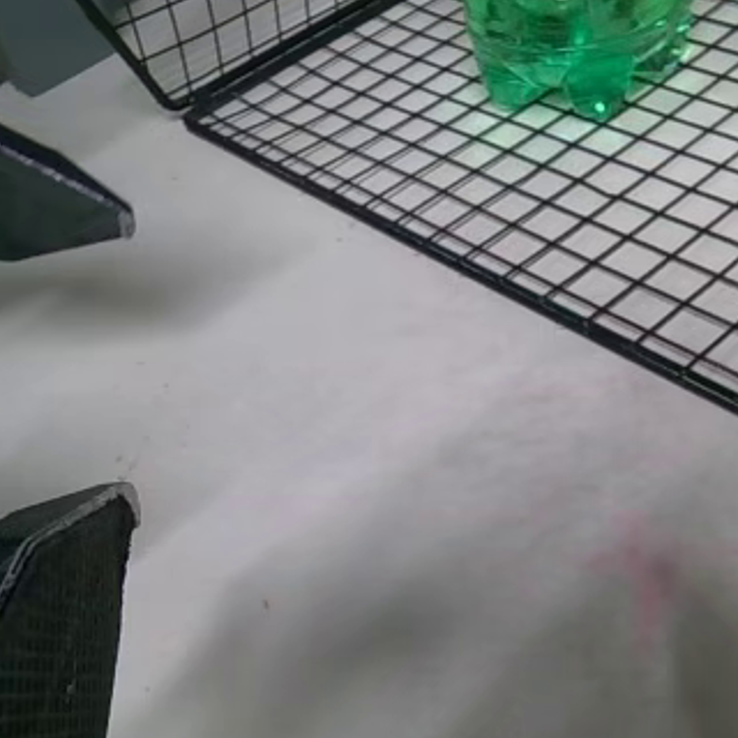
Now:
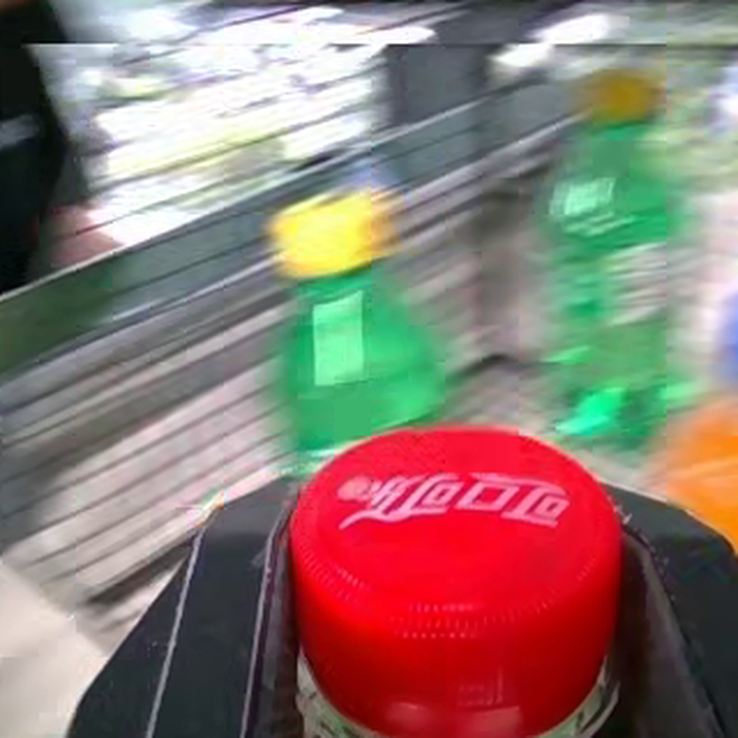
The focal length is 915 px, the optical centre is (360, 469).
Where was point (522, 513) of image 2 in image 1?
out of view
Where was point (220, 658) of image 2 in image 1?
on the gripper
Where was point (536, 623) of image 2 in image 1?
out of view
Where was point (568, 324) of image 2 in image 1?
out of view
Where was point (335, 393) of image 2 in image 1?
out of view
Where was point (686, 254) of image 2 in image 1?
out of view
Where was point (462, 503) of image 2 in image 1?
out of view
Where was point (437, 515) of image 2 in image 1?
out of view
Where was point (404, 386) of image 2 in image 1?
out of view
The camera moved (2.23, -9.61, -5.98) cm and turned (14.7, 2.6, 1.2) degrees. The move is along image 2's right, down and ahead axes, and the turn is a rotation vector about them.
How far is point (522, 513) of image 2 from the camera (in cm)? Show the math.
Match in image 1: out of view, so can't triangulate
Depth ~ 7.9 cm
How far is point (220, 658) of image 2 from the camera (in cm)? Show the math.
Match in image 1: it moves with the camera, so can't triangulate
Depth ~ 6.7 cm
